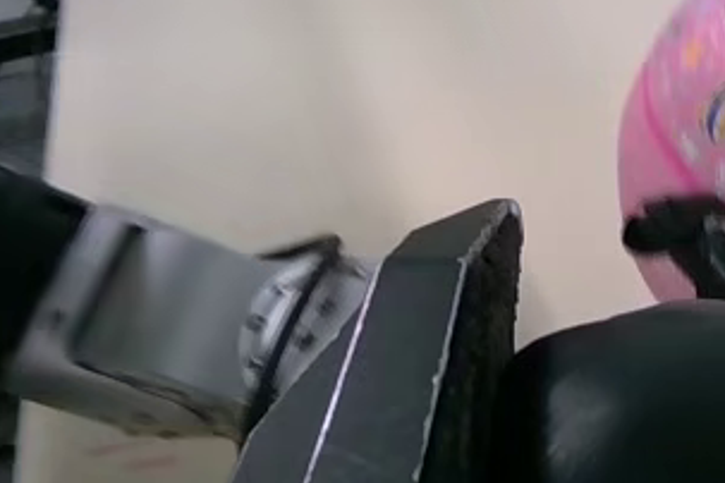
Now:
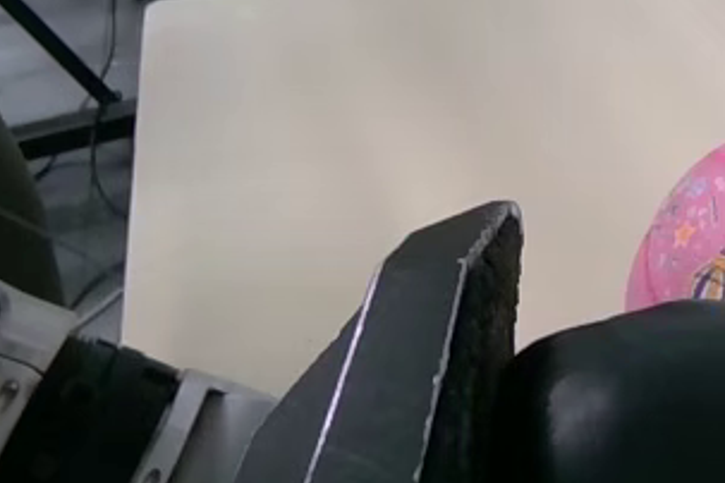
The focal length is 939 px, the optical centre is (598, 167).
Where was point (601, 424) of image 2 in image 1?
on the gripper
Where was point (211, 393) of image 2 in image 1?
[131, 229]
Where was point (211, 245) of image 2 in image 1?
[147, 109]
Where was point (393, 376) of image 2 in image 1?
on the gripper
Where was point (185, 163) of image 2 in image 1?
[119, 26]
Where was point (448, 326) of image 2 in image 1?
on the gripper
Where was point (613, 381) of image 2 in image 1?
on the gripper
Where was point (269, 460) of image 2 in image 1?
on the gripper
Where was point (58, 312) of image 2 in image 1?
out of view
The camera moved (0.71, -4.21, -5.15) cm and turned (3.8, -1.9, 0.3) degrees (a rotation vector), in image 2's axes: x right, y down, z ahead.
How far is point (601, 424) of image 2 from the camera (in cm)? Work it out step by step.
Same point in image 1: it moves with the camera, so can't triangulate
Depth ≈ 7.4 cm
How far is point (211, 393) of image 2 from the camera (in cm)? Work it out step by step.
Same point in image 1: (131, 229)
Lens distortion: small
Corrected for the turn = (131, 229) rotated by (-3.8, 1.9, -0.3) degrees = (167, 293)
Disparity in y = 293 - 393 = -100 px
Pixels from centre = 293 - 167 = 126 px
Depth = (focal length · move down - pixels from centre · move ahead) / disparity = (939 · (-4.21) - 126 · (-5.15)) / (-100) = (-3953.19 - (-648.9)) / (-100) = -3304.29 / (-100) = 33.0 cm
